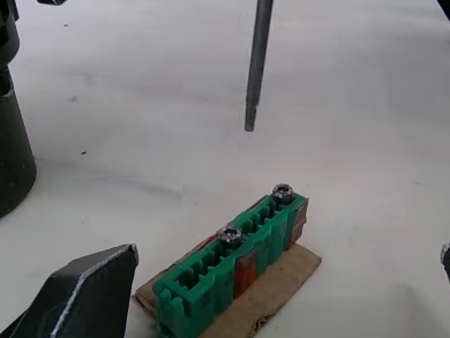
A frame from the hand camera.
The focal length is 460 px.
Determine the vector, in cm, from the camera's origin to the screw, with components along x right, y down, z forward.
Answer:
(0.7, -1.0, 11.9)
